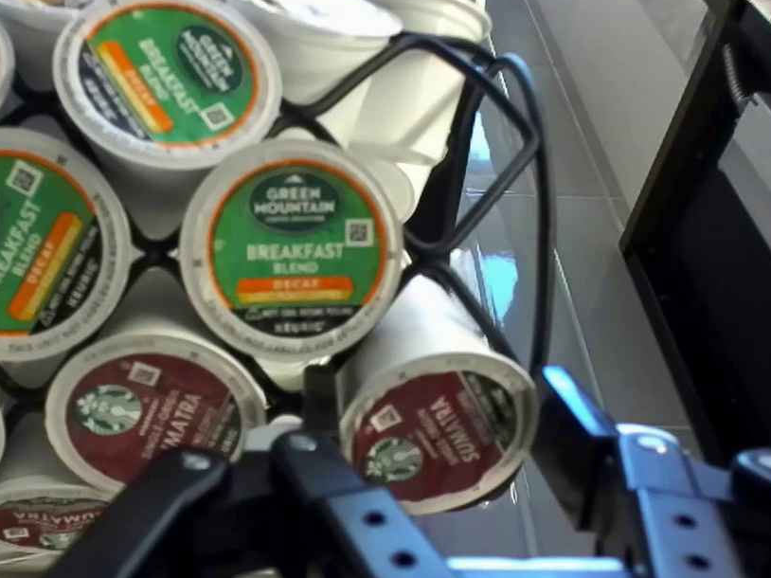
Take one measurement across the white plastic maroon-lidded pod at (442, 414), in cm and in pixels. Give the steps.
Actual size ≈ 4.7 cm
Edge pixels: (359, 348), (515, 471)
Size in the image = √((515 - 359)² + (471 - 348)²) = 199 px
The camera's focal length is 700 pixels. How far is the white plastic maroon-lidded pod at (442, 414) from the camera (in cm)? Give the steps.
Depth = focal length · actual size / size in the image = 700 · 4.7 / 199 = 16.5 cm
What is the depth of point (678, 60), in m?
0.733
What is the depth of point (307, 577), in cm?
10.7
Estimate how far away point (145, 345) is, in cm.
15.1
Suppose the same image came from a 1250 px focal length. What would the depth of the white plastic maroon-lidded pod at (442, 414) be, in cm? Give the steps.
Depth = focal length · actual size / size in the image = 1250 · 4.7 / 199 = 29.5 cm
